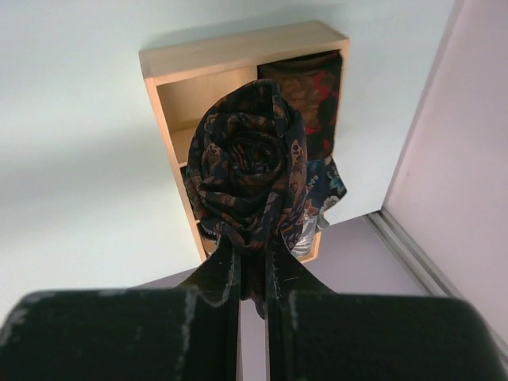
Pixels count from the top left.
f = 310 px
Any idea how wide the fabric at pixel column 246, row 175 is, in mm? roughly 50 mm
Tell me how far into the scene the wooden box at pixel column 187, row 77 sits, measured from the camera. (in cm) roughly 21.8 cm
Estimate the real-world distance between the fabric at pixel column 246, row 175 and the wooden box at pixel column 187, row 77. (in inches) roughly 4.9 in
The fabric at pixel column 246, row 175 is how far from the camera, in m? roughly 0.126 m
